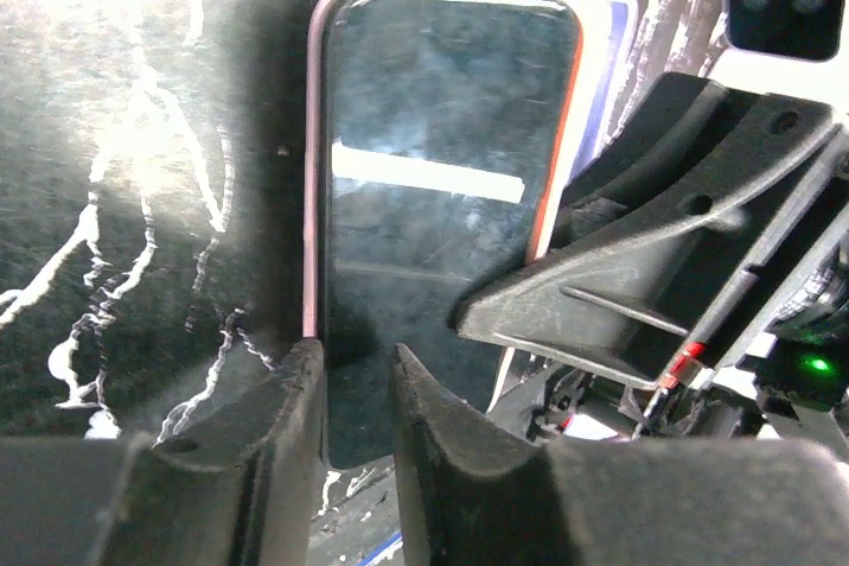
**From where this photo was taken, how far away is the phone near (446,77)?**
12.4 centimeters.

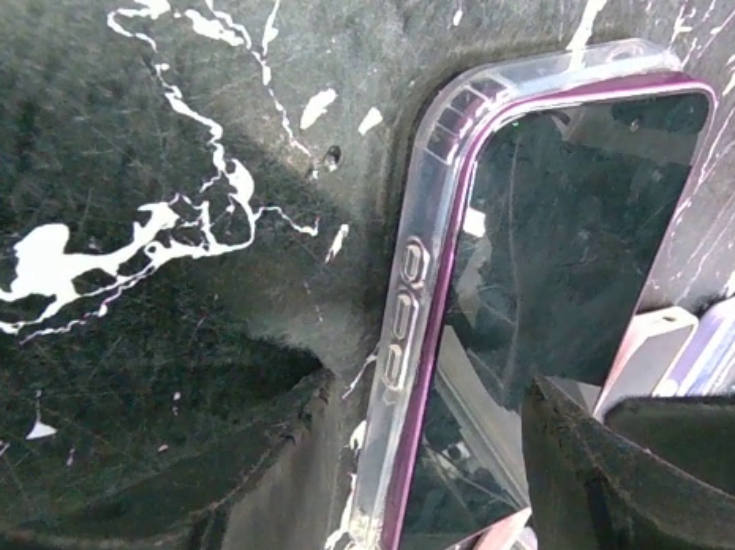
**From where this photo was taken, how far away is the phone near (555,139)?**
12.6 centimeters.

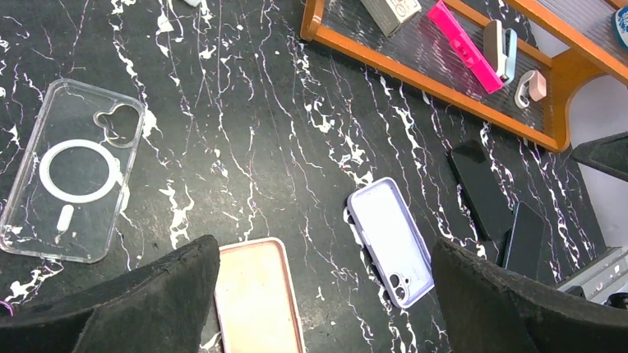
**From where this photo was taken, how far away is the lilac case near (385,225)?**
43.8 centimeters.

